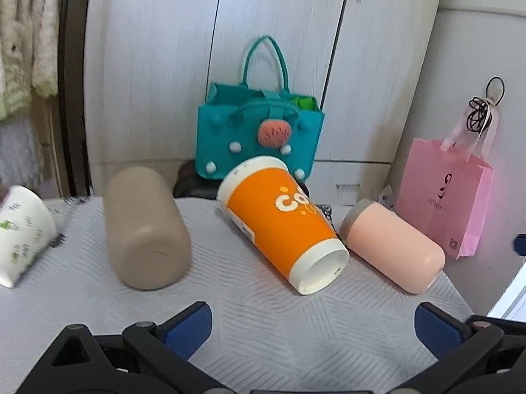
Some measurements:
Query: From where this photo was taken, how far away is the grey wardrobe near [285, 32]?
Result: 72.8 centimeters
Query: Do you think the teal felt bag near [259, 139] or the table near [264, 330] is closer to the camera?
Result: the table
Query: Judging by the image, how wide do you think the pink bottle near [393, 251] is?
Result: 5.9 centimeters
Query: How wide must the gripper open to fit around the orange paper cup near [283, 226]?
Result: 6.7 centimeters
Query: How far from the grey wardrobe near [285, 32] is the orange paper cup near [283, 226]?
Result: 69.4 centimeters
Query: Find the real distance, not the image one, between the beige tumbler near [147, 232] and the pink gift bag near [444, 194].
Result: 78.5 centimeters
